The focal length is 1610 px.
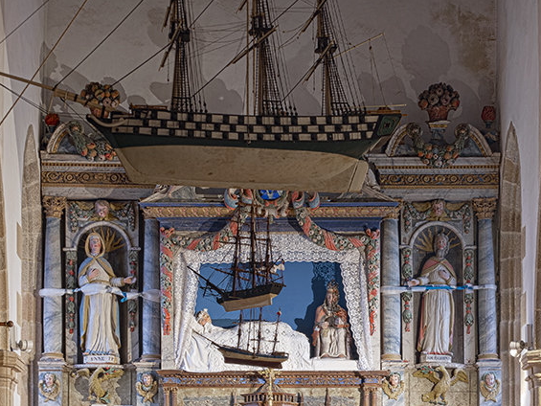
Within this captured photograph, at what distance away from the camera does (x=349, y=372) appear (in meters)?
19.7

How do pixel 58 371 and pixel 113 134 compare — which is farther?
pixel 58 371

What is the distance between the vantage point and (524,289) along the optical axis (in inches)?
762

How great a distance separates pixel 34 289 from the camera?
19.9 metres

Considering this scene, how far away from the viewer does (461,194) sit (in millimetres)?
20294

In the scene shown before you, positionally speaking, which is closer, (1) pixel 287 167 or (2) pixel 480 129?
(1) pixel 287 167

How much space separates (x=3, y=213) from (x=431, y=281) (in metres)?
5.51

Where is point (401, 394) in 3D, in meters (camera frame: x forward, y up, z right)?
(19.89, -2.38, 1.63)

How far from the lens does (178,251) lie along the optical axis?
65.8 feet

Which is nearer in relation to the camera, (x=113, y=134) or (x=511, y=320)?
(x=113, y=134)

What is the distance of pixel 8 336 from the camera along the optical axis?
709 inches

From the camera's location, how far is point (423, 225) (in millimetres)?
20349

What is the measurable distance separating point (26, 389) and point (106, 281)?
1.67 meters

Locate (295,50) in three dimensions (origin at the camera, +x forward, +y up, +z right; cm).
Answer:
(2123, 201, 33)

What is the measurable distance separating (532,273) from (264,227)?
12.7ft

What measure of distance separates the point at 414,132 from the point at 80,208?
4.33m

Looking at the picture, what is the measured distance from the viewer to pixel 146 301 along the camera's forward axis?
2009 cm

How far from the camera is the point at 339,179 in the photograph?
12748mm

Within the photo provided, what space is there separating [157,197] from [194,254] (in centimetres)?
85

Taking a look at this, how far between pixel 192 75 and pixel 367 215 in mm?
2969

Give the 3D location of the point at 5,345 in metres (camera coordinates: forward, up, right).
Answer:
(17.81, -1.58, -2.94)
